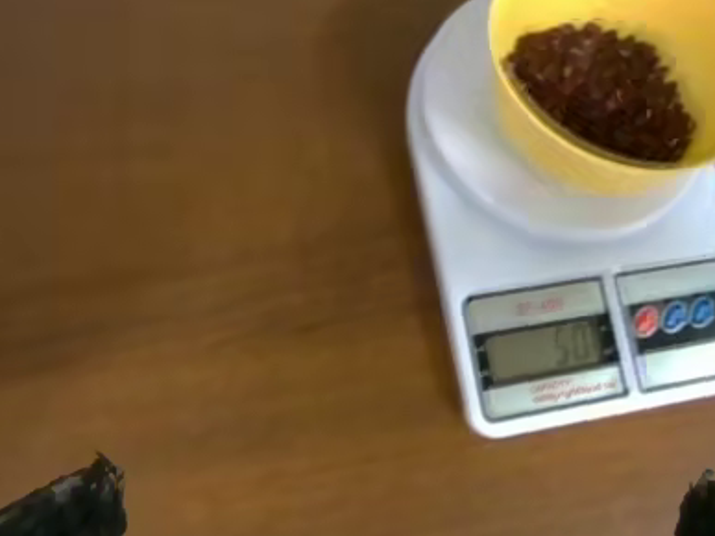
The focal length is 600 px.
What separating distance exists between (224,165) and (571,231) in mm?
172

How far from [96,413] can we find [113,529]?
18.8cm

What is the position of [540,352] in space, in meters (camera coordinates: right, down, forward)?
(0.082, 0.037, 0.259)

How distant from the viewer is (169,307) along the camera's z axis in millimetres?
283

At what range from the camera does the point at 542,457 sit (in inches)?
10.30

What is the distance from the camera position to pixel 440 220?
27.5 centimetres

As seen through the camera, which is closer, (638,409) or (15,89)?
(638,409)

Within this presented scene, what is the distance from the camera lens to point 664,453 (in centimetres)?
26.2

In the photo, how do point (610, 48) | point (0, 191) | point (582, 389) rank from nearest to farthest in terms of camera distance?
point (582, 389) → point (610, 48) → point (0, 191)

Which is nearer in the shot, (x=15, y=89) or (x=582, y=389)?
(x=582, y=389)

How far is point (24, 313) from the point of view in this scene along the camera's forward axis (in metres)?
0.281

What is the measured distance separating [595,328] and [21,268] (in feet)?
0.866

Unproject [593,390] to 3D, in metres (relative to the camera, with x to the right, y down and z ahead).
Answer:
(0.105, 0.054, 0.256)

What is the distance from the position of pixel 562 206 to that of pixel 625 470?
0.406ft

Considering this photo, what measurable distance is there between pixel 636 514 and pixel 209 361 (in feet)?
0.669

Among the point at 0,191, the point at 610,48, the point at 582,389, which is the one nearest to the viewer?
the point at 582,389

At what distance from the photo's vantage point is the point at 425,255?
0.965ft

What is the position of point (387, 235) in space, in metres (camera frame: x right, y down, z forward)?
(0.015, -0.016, 0.297)

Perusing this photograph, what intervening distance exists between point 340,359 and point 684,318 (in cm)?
16.0

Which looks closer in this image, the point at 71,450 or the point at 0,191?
the point at 71,450

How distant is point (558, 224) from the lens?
26.1 cm

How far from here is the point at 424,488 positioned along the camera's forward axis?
0.257 meters

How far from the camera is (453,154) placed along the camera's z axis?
0.891 feet
